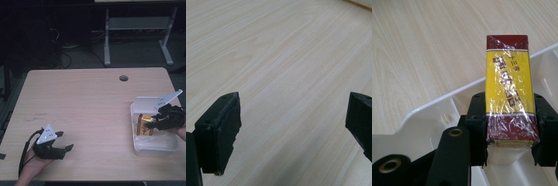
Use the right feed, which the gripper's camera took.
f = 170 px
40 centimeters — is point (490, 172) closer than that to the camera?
Yes

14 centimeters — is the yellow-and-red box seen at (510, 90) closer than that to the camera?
Yes

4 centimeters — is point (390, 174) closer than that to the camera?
No

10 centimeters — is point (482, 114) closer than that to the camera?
Yes

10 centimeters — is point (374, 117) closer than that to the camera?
No

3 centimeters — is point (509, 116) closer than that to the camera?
No

